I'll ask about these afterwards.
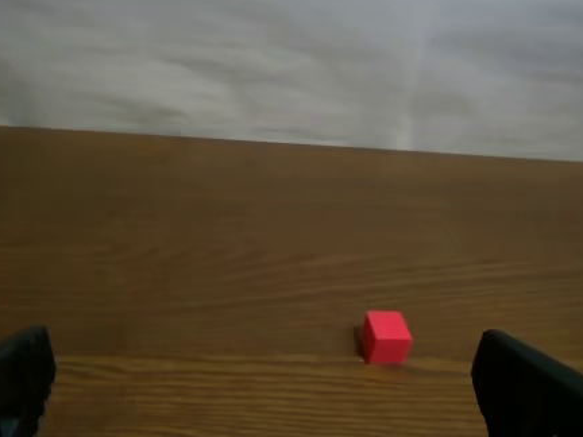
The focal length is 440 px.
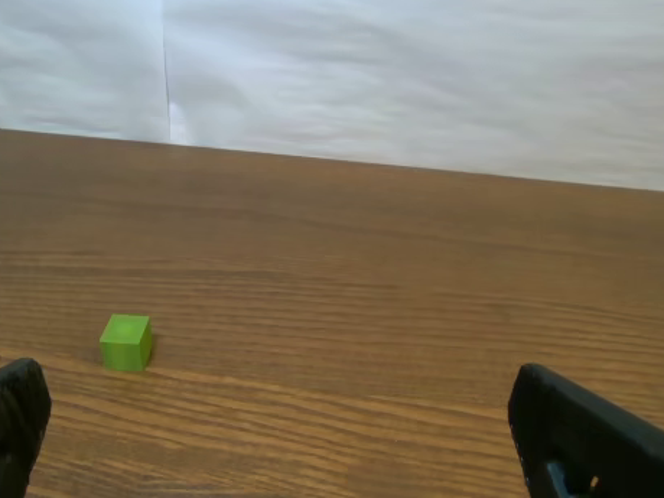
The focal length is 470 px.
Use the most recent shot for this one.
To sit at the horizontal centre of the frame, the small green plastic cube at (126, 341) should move right.
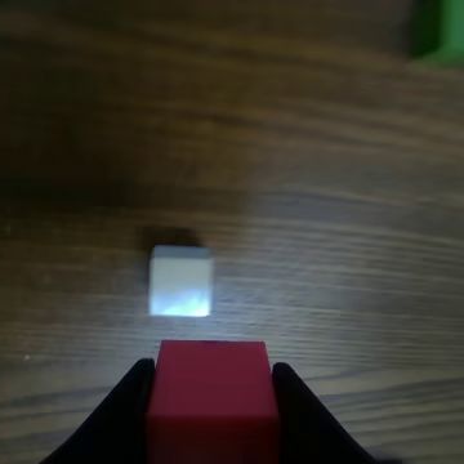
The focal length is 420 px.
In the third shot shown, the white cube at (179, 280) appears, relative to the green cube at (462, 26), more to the left.
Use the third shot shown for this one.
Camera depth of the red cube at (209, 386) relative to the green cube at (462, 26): closer.
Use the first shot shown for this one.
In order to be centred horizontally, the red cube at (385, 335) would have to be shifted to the left.
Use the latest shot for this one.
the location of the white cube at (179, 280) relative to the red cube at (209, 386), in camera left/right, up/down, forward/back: 1.3 cm left, 1.0 cm up and 10.4 cm forward
